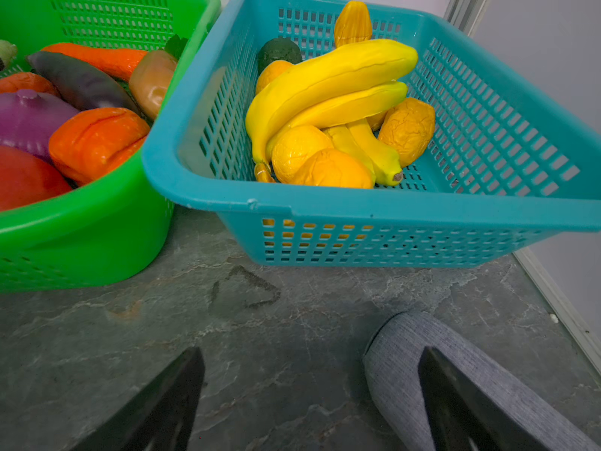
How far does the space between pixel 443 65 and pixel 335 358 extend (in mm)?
324

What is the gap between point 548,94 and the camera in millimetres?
250

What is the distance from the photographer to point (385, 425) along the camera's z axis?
14.4 cm

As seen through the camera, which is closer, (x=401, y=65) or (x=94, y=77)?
(x=401, y=65)

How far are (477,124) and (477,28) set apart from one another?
20.8 cm

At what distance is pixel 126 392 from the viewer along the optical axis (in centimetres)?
14.6

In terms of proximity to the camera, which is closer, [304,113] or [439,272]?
[439,272]

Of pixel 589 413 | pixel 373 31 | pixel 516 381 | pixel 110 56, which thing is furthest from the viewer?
pixel 373 31

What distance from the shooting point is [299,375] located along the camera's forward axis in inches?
6.15

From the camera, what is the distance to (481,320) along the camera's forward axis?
0.610 ft

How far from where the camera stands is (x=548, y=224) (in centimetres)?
10.3

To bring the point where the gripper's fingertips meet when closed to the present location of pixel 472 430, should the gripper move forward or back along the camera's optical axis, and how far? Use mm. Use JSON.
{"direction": "back", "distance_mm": 31}

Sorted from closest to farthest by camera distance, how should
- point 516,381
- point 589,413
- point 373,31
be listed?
point 516,381 → point 589,413 → point 373,31

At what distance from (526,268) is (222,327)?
0.843 ft

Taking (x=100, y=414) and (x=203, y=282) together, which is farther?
(x=203, y=282)

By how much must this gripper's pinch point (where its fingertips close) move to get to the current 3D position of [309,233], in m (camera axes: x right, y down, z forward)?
(0.003, -0.043, 0.043)

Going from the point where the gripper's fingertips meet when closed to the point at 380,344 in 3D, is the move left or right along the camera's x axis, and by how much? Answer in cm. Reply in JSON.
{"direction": "right", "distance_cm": 4.4}

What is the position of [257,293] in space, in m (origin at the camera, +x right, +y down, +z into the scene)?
(-0.031, 0.045, 0.185)

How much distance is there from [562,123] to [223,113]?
23.6 cm

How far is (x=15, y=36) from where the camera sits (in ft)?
0.988

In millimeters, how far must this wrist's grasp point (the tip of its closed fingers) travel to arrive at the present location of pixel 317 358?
74

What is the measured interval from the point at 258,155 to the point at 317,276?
0.347ft

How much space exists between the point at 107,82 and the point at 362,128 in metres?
0.248

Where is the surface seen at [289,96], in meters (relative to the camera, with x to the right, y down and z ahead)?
(-0.010, -0.107, 0.221)

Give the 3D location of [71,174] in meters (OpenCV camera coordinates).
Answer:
(-0.156, -0.032, 0.177)

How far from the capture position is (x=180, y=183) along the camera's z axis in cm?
9.6

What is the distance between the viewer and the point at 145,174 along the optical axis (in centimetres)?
10.0
